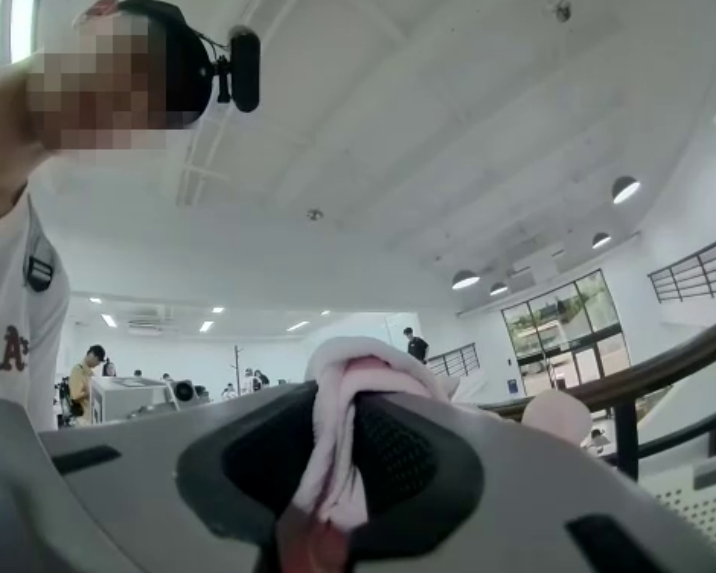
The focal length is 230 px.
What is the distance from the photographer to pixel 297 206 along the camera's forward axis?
3.323 meters

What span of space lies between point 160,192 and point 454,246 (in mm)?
5666

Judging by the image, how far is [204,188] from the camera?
2403 mm

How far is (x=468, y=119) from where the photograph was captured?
241.2 centimetres

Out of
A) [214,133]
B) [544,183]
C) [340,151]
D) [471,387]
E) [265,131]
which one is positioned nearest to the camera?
[214,133]

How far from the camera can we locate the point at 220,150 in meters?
2.051

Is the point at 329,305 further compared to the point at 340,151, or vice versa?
the point at 329,305

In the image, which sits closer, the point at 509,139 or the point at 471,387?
the point at 509,139

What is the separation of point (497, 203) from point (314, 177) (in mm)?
3529

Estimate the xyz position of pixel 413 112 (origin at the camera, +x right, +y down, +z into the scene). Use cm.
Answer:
(68.6, -201.9, 223.5)

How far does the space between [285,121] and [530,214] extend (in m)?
5.084

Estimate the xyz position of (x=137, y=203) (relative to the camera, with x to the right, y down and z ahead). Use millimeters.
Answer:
(-2693, -995, 1980)

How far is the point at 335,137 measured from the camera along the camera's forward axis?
7.776 ft

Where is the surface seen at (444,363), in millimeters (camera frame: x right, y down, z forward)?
(2185, 1952, 5552)

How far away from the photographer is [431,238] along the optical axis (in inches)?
190.47

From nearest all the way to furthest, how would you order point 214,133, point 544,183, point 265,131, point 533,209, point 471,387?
point 214,133 < point 265,131 < point 544,183 < point 533,209 < point 471,387

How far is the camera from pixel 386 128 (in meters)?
2.397

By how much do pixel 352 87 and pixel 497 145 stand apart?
7.778ft

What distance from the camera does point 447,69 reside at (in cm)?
176.0

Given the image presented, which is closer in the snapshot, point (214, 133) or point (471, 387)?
point (214, 133)

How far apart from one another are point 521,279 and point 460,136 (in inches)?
177.31

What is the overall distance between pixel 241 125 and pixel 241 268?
69.50 inches

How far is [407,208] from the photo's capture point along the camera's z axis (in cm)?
395.0
